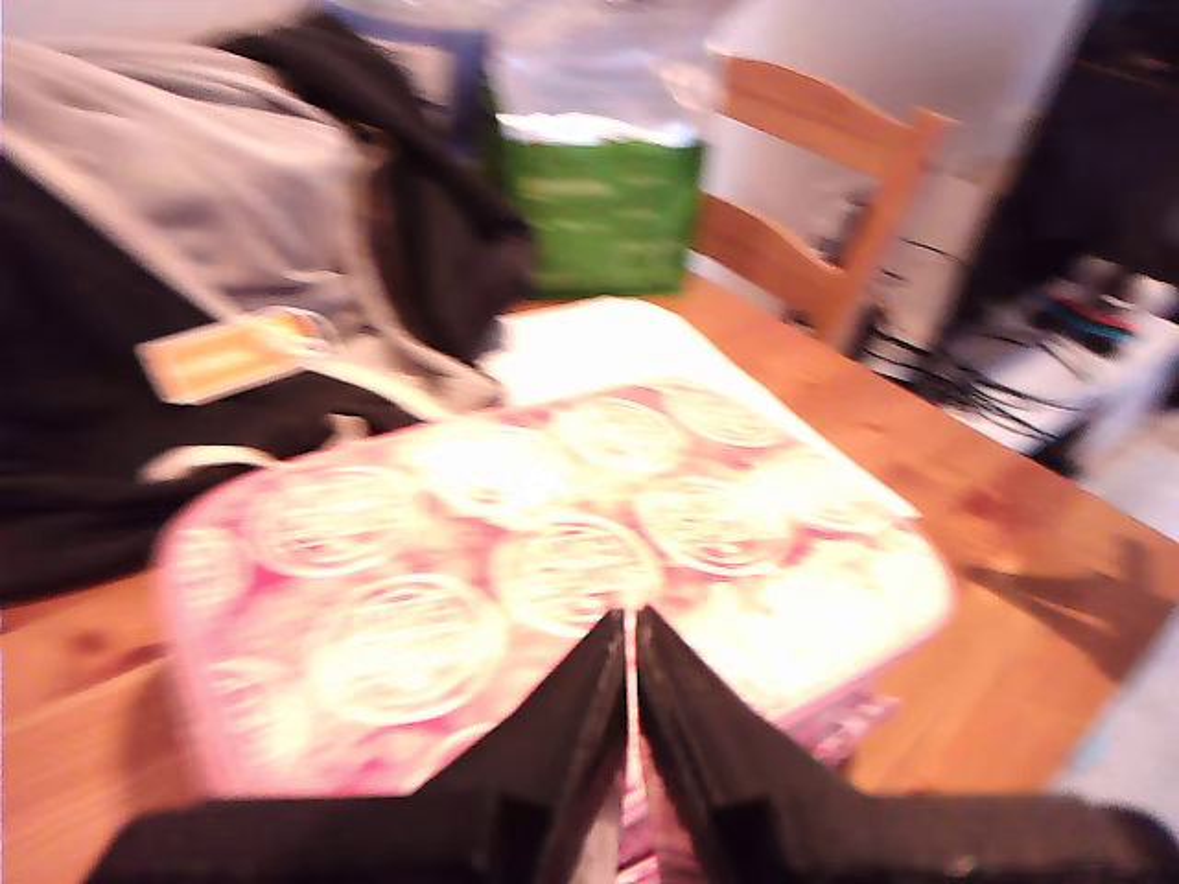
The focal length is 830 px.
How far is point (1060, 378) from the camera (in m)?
1.48
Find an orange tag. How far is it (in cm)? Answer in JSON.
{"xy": [214, 360], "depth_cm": 47.6}
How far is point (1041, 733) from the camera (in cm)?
39.0
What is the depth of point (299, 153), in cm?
50.3
